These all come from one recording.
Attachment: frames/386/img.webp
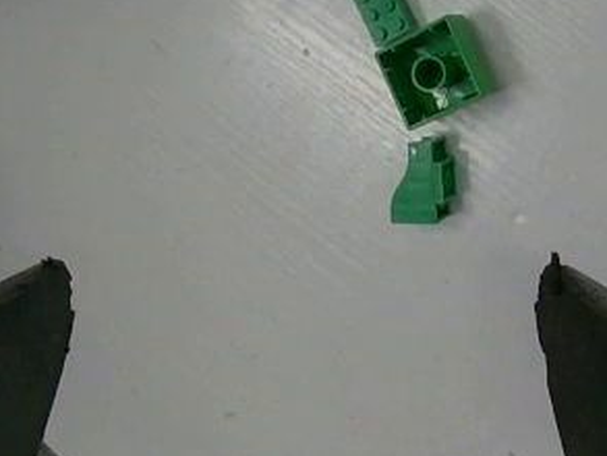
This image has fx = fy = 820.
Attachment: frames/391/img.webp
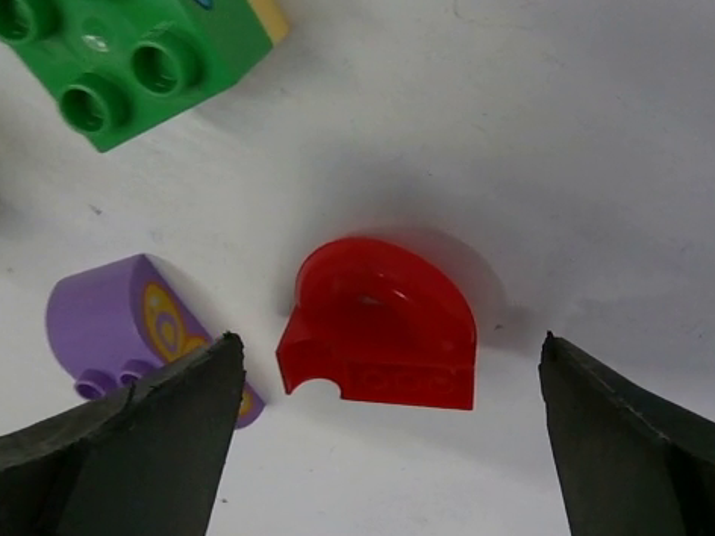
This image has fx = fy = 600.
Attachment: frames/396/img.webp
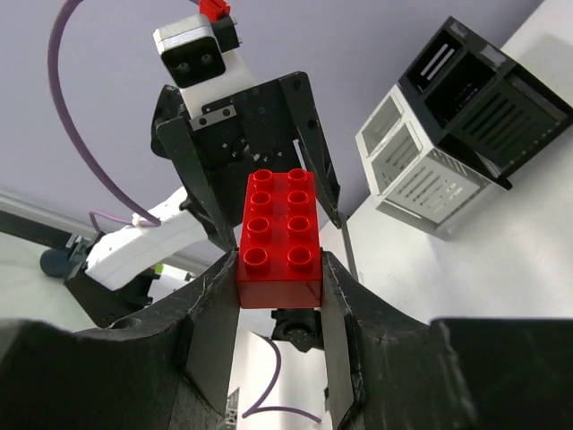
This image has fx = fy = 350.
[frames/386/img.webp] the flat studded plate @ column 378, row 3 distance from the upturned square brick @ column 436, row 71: 4 cm.
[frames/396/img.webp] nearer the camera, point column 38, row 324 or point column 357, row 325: Point column 38, row 324.
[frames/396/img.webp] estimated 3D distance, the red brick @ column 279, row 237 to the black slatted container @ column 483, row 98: 33 cm.
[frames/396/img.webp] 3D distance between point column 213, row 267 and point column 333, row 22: 56 cm.
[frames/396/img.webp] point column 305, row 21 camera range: 57 cm.
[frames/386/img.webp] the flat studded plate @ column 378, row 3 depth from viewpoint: 31 cm.
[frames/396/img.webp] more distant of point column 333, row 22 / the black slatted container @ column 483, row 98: Point column 333, row 22.
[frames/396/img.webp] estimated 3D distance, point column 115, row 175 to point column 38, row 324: 80 cm.
